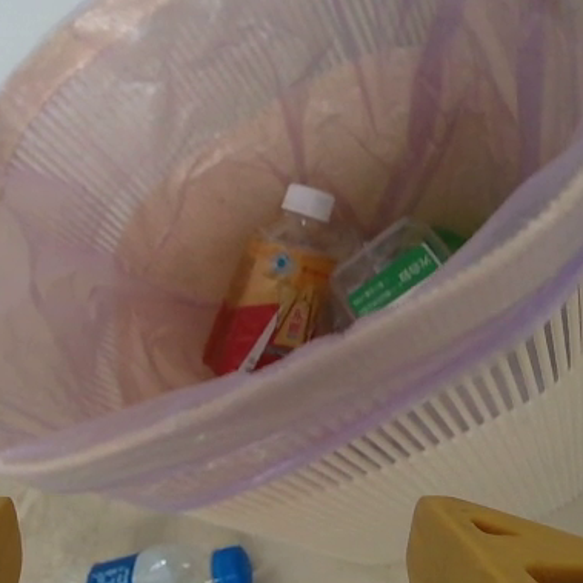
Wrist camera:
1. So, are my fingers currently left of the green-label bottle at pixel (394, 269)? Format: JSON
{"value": true}
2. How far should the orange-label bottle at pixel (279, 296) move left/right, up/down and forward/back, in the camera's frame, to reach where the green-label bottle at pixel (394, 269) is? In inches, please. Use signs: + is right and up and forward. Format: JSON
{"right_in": 2.5, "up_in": 0.6, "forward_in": -0.6}
